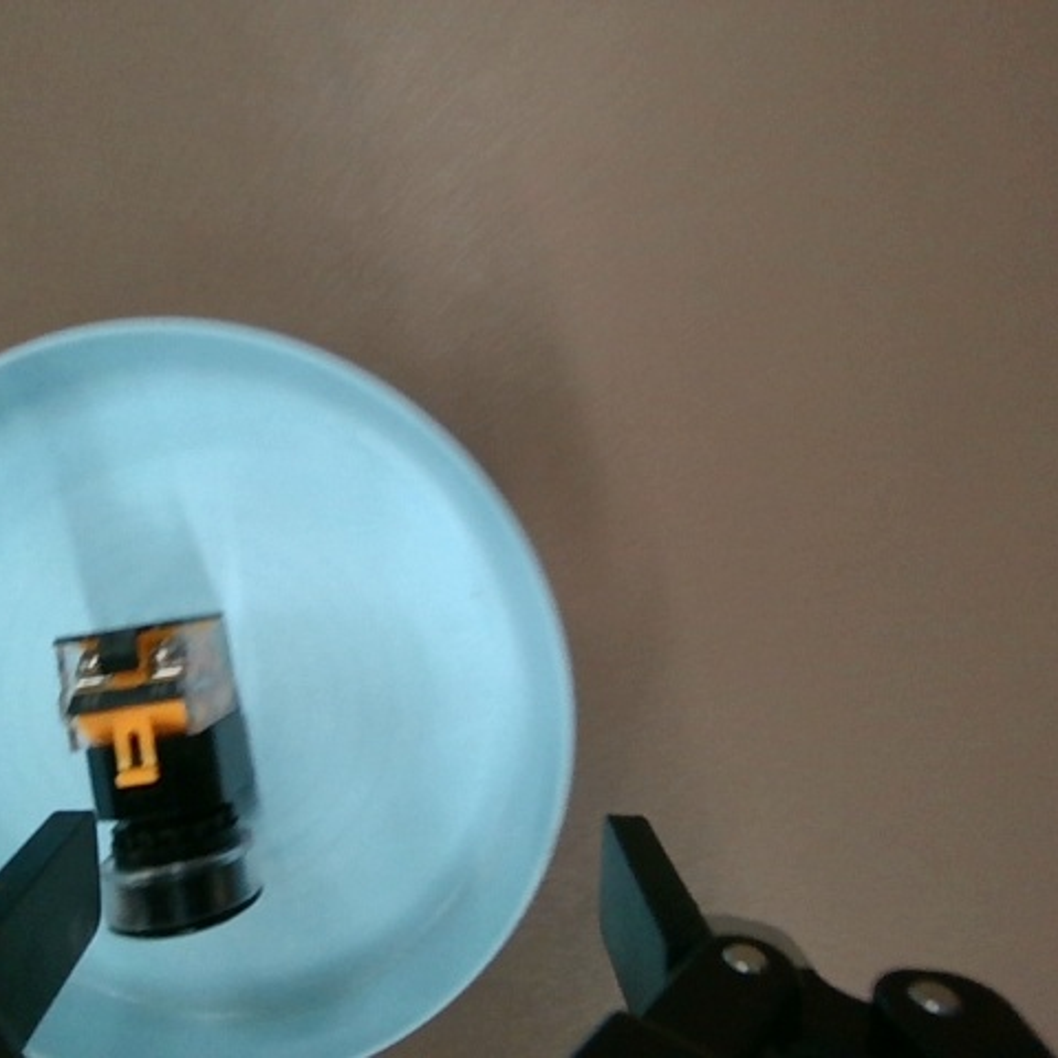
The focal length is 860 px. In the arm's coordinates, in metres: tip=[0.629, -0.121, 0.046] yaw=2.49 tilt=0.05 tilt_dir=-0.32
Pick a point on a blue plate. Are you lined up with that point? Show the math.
Blue plate: at (135, 472)
Going straight down, the gripper lands at: (371, 767)
Gap right in the image ≈ -0.056 m
Gap up in the image ≈ 0.075 m
Image right, in the arm's axes = (cos(yaw), sin(yaw)) = (cos(2.49), sin(2.49)) = (-0.795, 0.606)
Image up, in the arm's axes = (-sin(yaw), cos(yaw)) = (-0.606, -0.795)
Move = gap right × image right + gap up × image up = -0.056 × (-0.795, 0.606) + 0.075 × (-0.606, -0.795) = (-0.001, -0.094) m
Target = tip + move = (0.629, -0.121) + (-0.001, -0.094) = (0.628, -0.215) m
Distance to move = √((-0.001)² + (-0.094)²) = 0.094 m
Lined up (within 0.02 m)? 0.094 ≥ 0.02, so no
